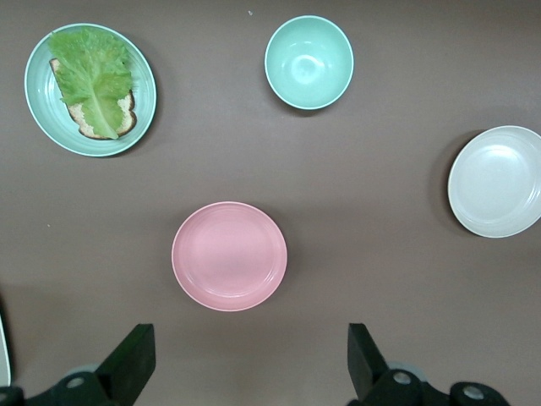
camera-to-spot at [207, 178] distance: 56.5cm
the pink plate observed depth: 58.8cm
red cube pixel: not visible
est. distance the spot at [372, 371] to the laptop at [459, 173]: no laptop visible
